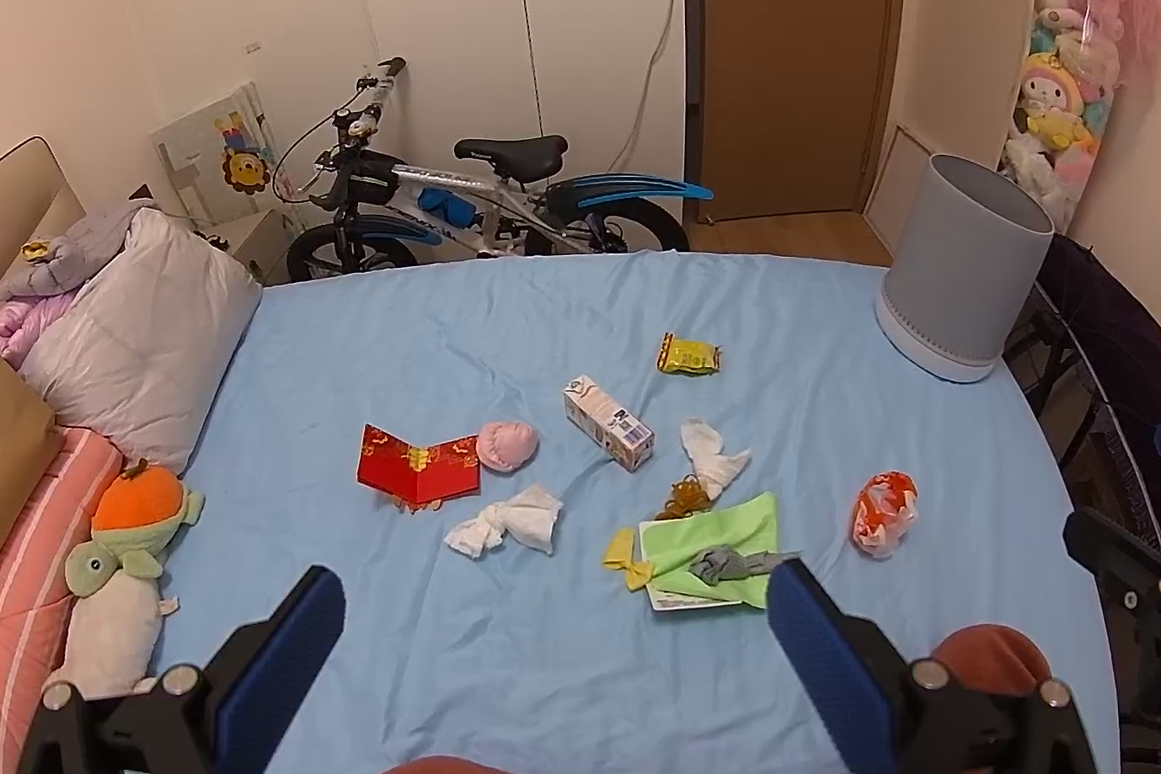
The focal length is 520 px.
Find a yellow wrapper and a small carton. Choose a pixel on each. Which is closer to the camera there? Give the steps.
Yellow wrapper: pixel (695, 358), depth: about 68.3 cm
Small carton: pixel (592, 411), depth: about 60.6 cm
Depths: 60.6 < 68.3
Closer to the camera: small carton
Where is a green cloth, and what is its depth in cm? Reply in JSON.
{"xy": [671, 544], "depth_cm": 53.6}
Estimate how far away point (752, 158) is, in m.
1.623
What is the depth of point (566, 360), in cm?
73.4
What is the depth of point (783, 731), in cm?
40.6
